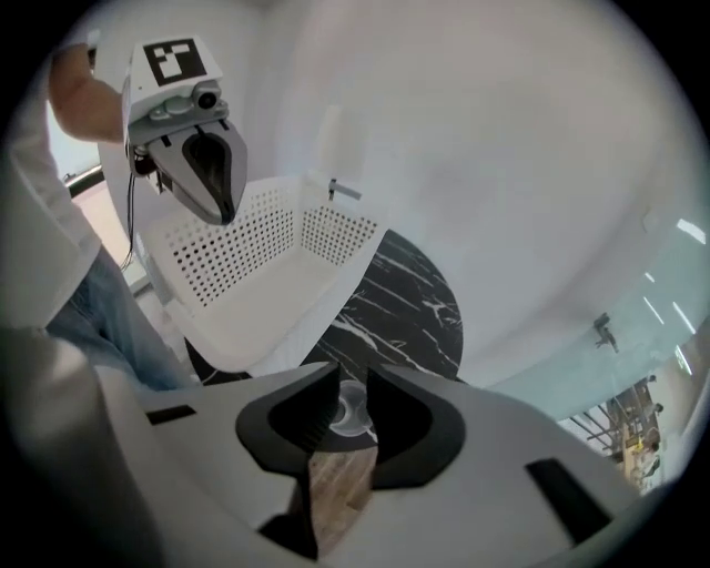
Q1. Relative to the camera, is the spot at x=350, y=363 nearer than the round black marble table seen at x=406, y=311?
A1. Yes.

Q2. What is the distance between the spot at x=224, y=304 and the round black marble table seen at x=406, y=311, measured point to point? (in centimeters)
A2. Approx. 43.1 cm.

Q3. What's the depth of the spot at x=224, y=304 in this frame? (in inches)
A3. Approx. 11.7 in.

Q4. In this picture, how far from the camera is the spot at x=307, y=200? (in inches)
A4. Approx. 14.7 in.

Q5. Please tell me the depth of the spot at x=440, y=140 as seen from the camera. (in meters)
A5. Approx. 0.448 m.

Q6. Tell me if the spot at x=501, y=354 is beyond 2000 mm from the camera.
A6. No.

